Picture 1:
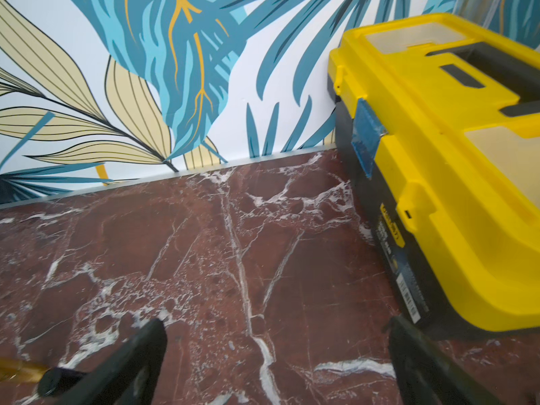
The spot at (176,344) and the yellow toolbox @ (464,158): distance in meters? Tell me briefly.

Roughly 0.328m in a straight line.

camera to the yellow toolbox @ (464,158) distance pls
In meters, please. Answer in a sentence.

That's 0.143m.

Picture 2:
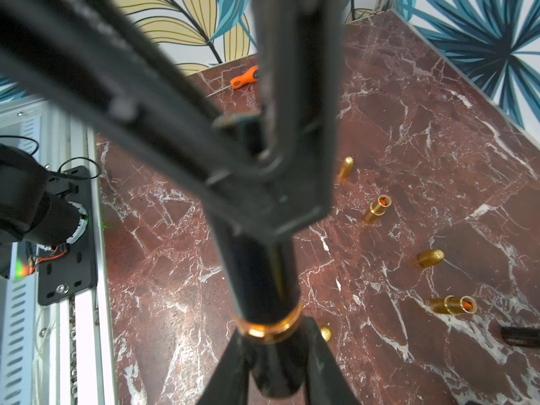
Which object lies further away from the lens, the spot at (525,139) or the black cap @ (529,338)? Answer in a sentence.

That would be the spot at (525,139).

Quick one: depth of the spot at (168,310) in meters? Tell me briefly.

0.310m.

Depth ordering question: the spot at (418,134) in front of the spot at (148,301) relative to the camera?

No.

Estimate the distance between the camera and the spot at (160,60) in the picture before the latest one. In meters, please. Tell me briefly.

Looks like 0.356m.

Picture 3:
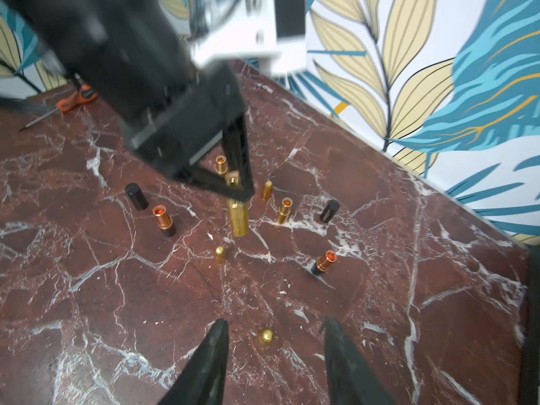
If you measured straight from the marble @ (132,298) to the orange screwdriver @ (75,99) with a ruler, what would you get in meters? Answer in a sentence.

It comes to 0.403m.

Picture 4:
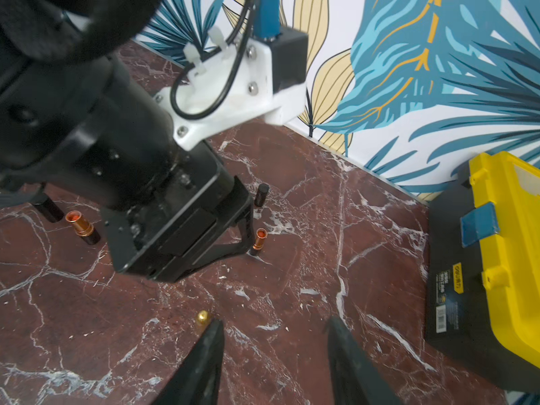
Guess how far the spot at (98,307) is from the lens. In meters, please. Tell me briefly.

Estimated at 0.309m.

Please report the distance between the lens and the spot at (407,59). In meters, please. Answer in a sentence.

Its depth is about 0.434m.

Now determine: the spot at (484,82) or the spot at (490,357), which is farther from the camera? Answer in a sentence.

It's the spot at (484,82).

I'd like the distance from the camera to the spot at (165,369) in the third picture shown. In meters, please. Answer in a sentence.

I'd say 0.287m.

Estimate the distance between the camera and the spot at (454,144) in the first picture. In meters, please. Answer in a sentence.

The spot at (454,144) in the first picture sits about 0.152m away.

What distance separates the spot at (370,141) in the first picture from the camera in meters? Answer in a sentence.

I'd say 0.228m.

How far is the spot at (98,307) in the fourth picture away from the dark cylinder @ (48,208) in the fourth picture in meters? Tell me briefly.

Around 0.152m, point to point.

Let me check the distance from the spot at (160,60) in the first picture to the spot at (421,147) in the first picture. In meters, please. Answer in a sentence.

That's roughly 0.380m.

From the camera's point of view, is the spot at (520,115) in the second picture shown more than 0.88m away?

No.

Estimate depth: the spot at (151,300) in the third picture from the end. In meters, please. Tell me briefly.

Somewhere near 0.315m.

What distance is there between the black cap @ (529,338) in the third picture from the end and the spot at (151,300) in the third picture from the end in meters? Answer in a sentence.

They're about 0.455m apart.

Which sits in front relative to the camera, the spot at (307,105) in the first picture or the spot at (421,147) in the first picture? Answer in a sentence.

The spot at (421,147) in the first picture sits closer.

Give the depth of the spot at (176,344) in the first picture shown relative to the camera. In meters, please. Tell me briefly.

Roughly 0.276m.

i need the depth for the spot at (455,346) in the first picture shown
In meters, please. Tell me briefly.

Approximately 0.230m.

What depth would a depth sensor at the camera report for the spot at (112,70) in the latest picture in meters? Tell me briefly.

Somewhere near 0.092m.

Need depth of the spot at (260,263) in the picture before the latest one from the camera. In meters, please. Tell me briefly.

Looks like 0.369m.

